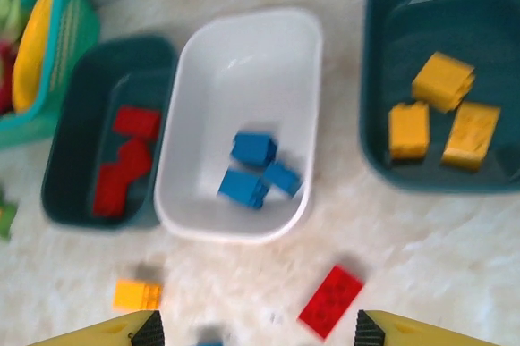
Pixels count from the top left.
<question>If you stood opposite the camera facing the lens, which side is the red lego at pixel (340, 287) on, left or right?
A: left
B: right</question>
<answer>A</answer>
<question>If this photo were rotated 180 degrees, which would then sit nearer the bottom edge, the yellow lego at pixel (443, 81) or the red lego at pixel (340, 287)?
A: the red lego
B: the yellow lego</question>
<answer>B</answer>
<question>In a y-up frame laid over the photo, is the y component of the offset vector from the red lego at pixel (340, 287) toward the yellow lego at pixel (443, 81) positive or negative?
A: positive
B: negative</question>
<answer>A</answer>
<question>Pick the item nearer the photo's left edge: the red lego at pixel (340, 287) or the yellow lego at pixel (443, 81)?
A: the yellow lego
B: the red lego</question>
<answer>B</answer>
